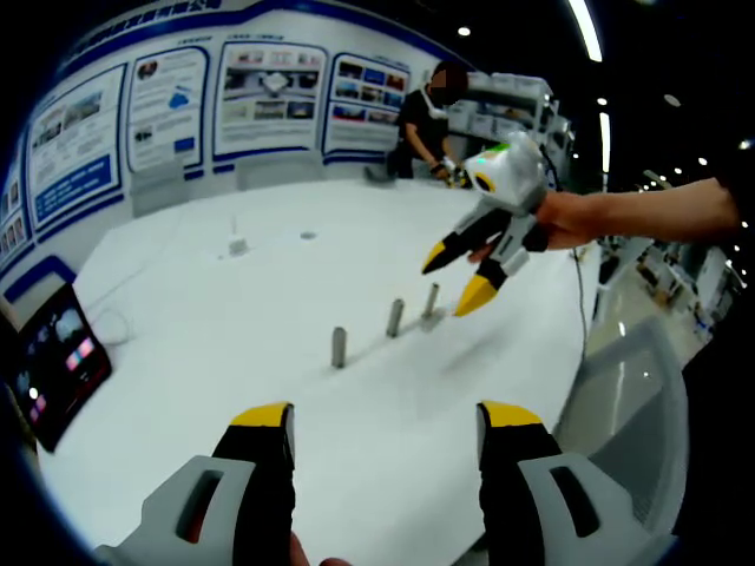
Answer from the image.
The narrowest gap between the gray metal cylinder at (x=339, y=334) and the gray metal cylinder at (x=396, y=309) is 7.6 cm.
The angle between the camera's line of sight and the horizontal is 33 degrees.
